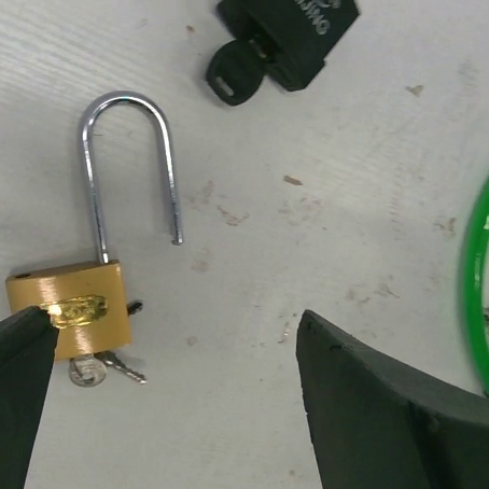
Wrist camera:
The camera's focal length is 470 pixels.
To align with the gripper, the brass padlock at (x=77, y=291) must be shifted in the image frame to the right.
In image terms, to be aligned with the gripper, the shackle at (x=117, y=97) must travel to the right.
Toward the brass padlock at (x=77, y=291), the shackle at (x=117, y=97) must move in the image in this vertical direction: down.
